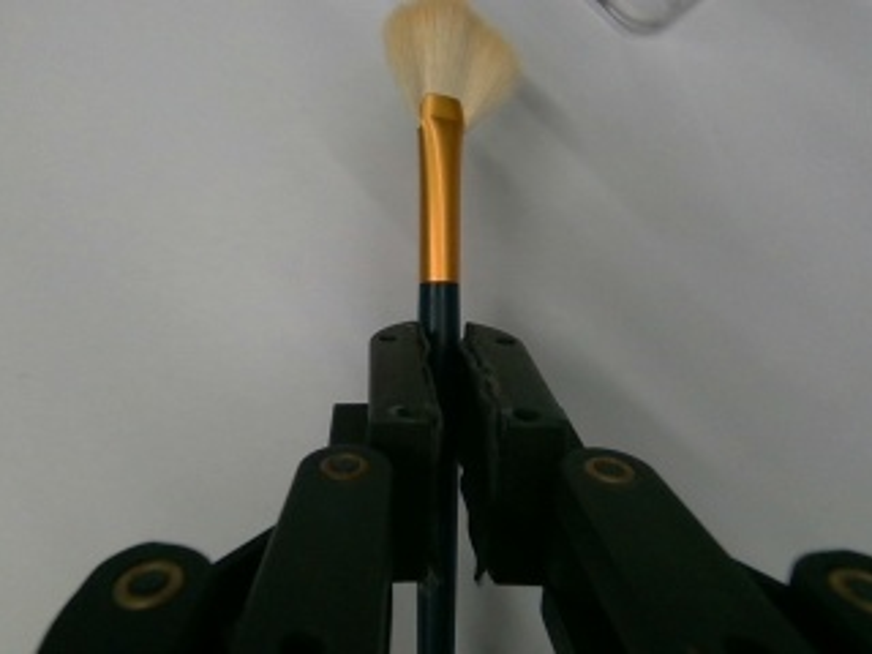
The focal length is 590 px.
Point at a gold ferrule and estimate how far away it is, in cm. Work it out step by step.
Position in the image: (442, 121)
Endpoints: (441, 96), (441, 279)
Size in the image = 279 − 96 = 183 px
Actual size ≈ 2.8 cm
Distance from the camera = focal length × actual size / size in the image = 590 × 2.8 / 183 = 9.0 cm
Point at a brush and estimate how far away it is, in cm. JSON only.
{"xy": [450, 58], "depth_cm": 9.3}
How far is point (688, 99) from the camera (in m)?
0.133
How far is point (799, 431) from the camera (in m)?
0.119
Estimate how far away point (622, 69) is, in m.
0.136
